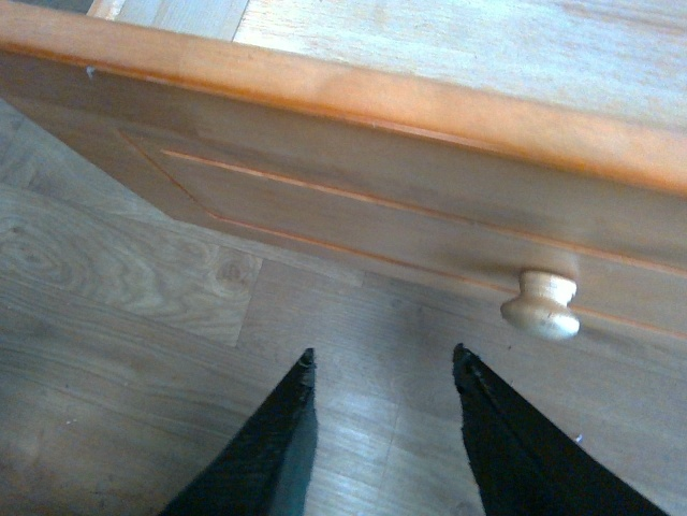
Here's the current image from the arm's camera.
Identify the one closer to the camera: the spot at pixel 484,119 or the round knob near 542,304. the spot at pixel 484,119
Which of these two is further from the camera: the spot at pixel 493,287, the spot at pixel 284,148? the spot at pixel 493,287
Which one is closer to the lens, the spot at pixel 599,19 or the spot at pixel 319,229, in this image? the spot at pixel 319,229
Depth to the spot at pixel 20,397, please. A rough figure will do. 0.50 m
What distance is the spot at pixel 544,355 from the camera at? A rough figure will do. 0.46 m
how far is it the spot at pixel 20,397 to the round knob near 542,304
A rough figure will do. 0.59 m
